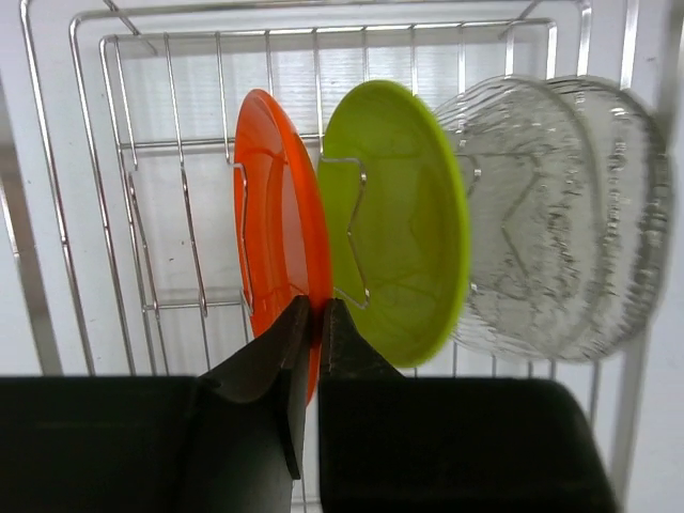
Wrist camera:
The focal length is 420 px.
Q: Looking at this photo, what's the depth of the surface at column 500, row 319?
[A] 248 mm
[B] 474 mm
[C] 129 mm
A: [A] 248 mm
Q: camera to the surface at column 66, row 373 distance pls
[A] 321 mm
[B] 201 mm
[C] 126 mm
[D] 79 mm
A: [A] 321 mm
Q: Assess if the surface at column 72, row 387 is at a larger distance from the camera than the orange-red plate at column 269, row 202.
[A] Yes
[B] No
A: [B] No
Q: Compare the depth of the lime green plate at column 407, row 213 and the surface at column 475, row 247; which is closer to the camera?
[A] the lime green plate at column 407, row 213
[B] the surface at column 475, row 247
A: [A] the lime green plate at column 407, row 213
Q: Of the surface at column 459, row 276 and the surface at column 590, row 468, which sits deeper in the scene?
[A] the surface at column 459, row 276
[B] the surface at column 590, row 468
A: [A] the surface at column 459, row 276
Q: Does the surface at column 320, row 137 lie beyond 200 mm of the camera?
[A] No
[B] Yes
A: [B] Yes
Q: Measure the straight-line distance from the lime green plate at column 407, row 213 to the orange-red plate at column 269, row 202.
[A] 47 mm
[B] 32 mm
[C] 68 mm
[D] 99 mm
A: [C] 68 mm
